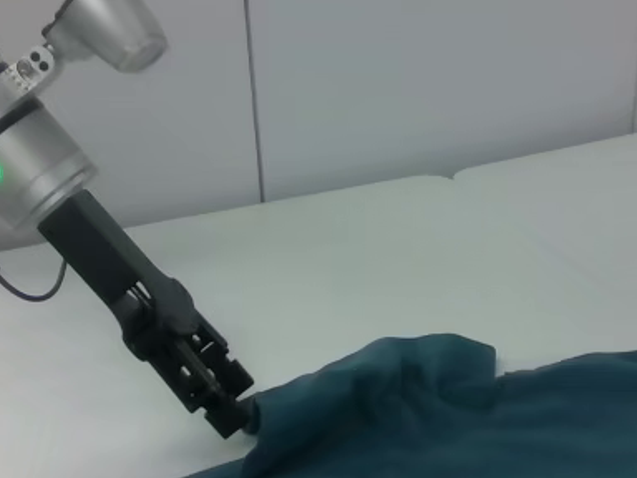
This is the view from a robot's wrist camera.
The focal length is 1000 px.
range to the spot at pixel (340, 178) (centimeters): 87.3
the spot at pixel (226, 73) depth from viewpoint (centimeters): 79.6
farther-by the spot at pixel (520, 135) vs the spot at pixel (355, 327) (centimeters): 25.6
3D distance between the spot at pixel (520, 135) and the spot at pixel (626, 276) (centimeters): 25.0
